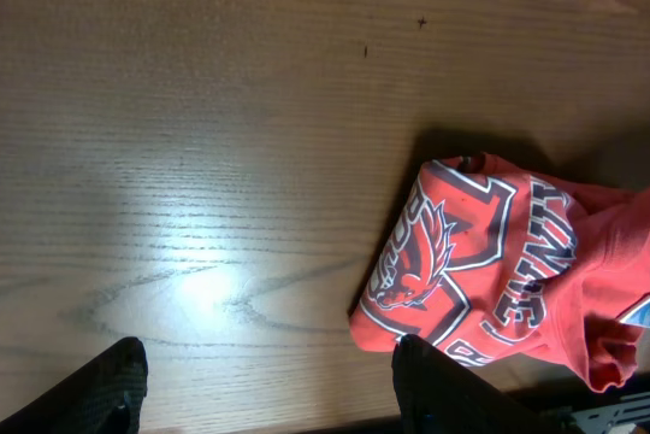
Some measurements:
how much further forward from fingertips to the T-shirt located at (x=513, y=273)
(Unit: inches) Answer in a sentence. Answer: Along the tool axis, the T-shirt located at (x=513, y=273) sits beyond the tool tip by 5.7 inches.
How far is the T-shirt located at (x=513, y=273) laterally from where the fingertips are, in inches? Answer in a sentence. Answer: Laterally, the T-shirt located at (x=513, y=273) lies away from the gripper tips by 6.3 inches right.
